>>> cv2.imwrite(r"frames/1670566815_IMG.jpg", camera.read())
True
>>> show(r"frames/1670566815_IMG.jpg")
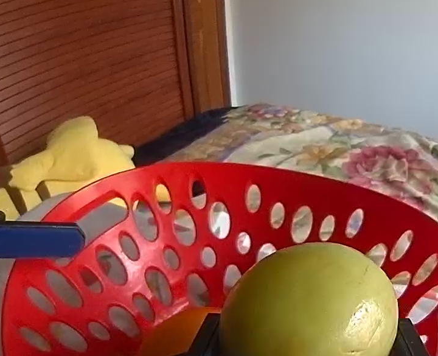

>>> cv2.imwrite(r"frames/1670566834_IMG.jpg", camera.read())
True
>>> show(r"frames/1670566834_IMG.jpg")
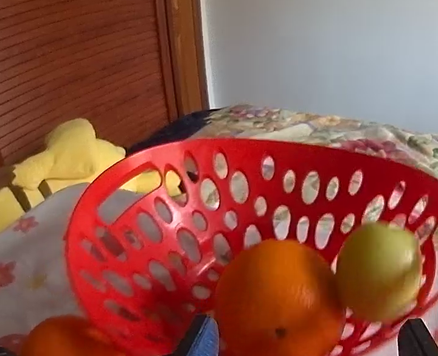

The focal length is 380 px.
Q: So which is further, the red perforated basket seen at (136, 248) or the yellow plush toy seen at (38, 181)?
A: the yellow plush toy
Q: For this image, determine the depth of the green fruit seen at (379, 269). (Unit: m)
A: about 0.168 m
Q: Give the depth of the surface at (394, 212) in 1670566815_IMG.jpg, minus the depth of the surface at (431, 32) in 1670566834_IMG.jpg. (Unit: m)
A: -1.330 m
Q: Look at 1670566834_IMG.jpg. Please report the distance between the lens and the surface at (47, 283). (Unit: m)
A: about 0.332 m
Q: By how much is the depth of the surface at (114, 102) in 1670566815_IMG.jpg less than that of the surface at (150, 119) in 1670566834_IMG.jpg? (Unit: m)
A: 0.211 m
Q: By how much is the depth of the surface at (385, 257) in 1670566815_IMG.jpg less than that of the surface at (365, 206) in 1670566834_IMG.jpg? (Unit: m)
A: 0.067 m
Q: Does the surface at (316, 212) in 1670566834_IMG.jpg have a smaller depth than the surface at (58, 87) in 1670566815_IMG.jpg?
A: yep
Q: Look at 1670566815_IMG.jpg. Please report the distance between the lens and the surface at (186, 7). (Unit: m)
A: about 1.154 m
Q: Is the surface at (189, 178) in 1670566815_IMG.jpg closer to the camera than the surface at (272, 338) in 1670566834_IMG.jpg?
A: nope
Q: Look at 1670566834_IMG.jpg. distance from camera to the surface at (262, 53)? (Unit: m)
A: about 2.113 m
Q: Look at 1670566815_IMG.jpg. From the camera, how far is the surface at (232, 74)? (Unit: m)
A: about 2.333 m
